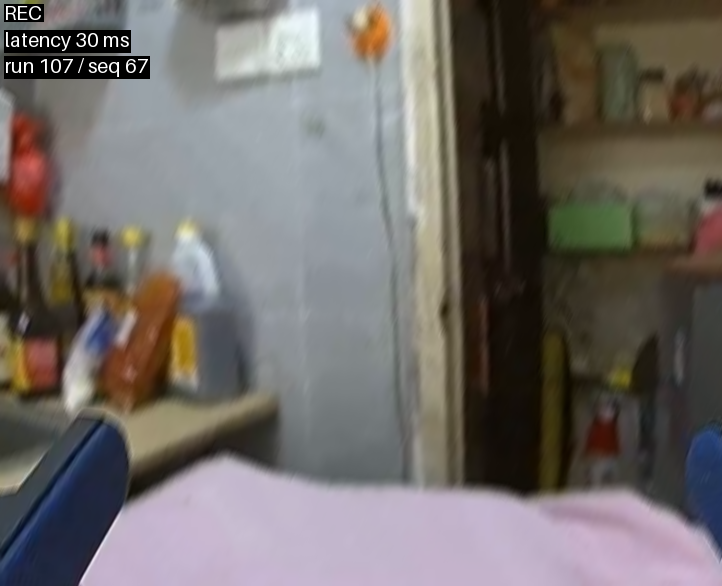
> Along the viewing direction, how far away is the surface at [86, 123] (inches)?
It's roughly 43.1 in from the lens.
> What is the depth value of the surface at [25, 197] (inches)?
Roughly 42.1 in.
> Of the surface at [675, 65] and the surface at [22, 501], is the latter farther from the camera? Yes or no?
no
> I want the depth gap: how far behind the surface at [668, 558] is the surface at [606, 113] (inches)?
61.0 in.
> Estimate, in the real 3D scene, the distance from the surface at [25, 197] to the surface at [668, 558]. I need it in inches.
My estimate is 43.2 in.
